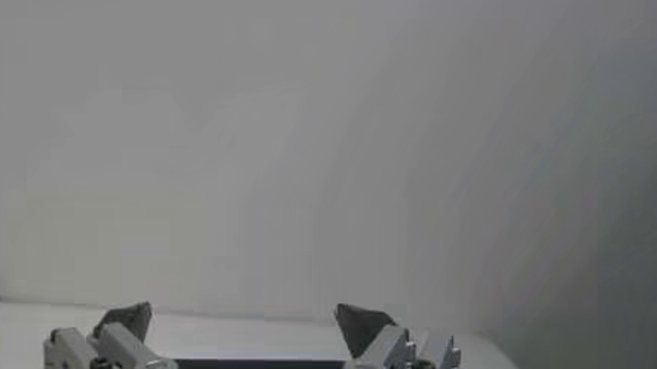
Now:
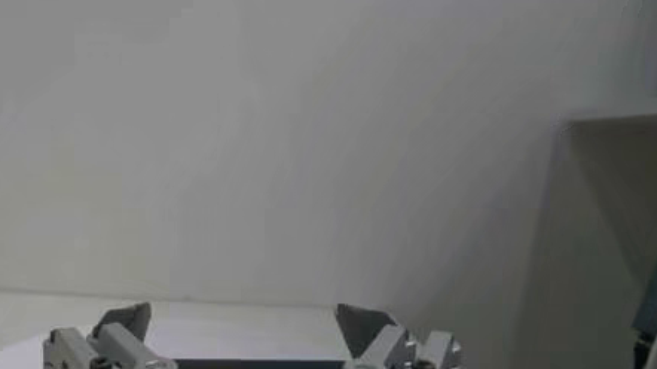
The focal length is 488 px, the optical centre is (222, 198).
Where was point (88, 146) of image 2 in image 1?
[152, 161]
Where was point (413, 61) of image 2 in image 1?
[516, 51]
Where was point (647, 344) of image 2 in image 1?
out of view
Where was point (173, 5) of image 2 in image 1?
[235, 8]
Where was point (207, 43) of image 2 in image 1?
[273, 46]
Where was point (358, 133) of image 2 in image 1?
[448, 136]
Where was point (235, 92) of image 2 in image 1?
[305, 98]
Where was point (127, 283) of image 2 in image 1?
[194, 301]
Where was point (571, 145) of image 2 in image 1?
out of view
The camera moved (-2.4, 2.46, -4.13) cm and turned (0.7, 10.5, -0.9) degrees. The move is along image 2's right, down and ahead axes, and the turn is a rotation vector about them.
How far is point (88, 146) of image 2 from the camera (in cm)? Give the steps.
In image 1: (152, 161)
Lens distortion: small
Without the rotation = (152, 161) rotated by (-0.7, -10.5, 0.9) degrees = (58, 164)
Shift in x = 58 - 88 = -30 px
Pixels from centre = 58 - 222 = -164 px
Depth = (focal length * move right - pixels from centre * move ahead) / shift = (488 * (-2.4) - (-164) * (-4.13)) / (-30) = (-1171.2 - 677.32) / (-30) = -1848.52 / (-30) = 61.6 cm
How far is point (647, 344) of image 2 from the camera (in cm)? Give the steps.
In image 1: out of view, so can't triangulate
Estimated depth: about 43.6 cm
